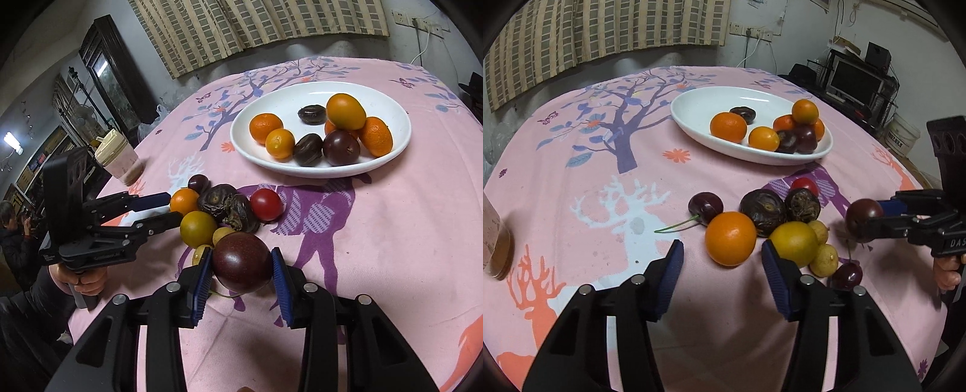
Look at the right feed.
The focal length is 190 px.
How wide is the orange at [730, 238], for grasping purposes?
about 35mm

